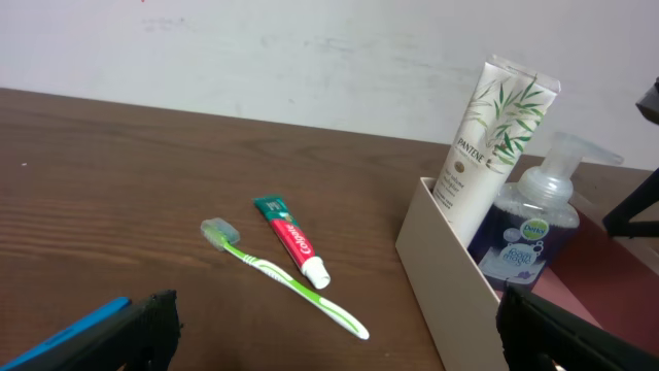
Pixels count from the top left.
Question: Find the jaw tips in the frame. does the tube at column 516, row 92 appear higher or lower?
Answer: higher

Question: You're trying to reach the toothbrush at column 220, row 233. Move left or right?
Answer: left

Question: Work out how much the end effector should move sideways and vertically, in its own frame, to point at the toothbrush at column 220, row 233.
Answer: left 108 mm; down 113 mm

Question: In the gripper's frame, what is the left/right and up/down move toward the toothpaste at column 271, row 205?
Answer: left 68 mm; down 113 mm

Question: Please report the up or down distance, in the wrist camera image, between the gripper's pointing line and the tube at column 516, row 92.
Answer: up 28 mm

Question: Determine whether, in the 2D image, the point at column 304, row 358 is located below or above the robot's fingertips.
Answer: below

